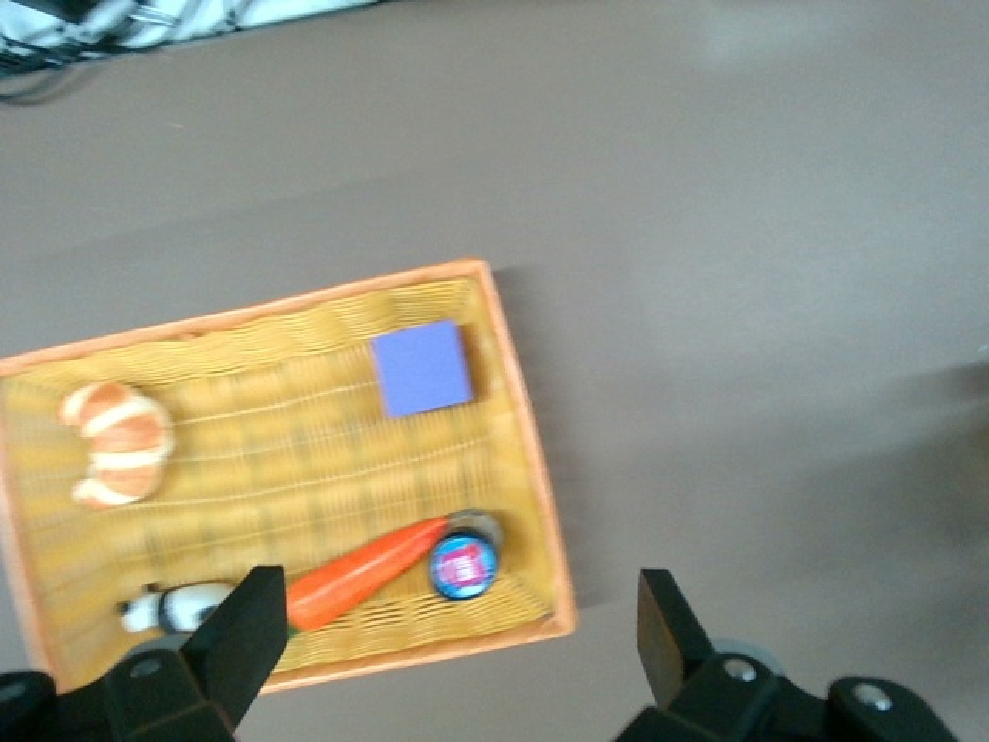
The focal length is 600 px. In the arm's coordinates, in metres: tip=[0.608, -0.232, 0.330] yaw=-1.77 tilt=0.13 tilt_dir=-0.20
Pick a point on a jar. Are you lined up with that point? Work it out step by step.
Jar: pixel (461, 568)
Where the gripper would land: (488, 471)
Gap right in the image ≈ -0.018 m
Gap up in the image ≈ -0.057 m
Image right, in the arm's axes = (cos(yaw), sin(yaw)) = (cos(-1.77), sin(-1.77)) = (-0.198, -0.980)
Image up, in the arm's axes = (-sin(yaw), cos(yaw)) = (0.980, -0.198)
Move = gap right * image right + gap up * image up = -0.018 * (-0.198, -0.980) + (-0.057) * (0.980, -0.198) = (-0.052, 0.029) m
Target = tip + move = (0.608, -0.232) + (-0.052, 0.029) = (0.556, -0.203) m
Distance to move = sqrt((-0.052)^2 + 0.029^2) = 0.060 m
Lined up (within 0.02 m)? 0.060 >= 0.02, so no
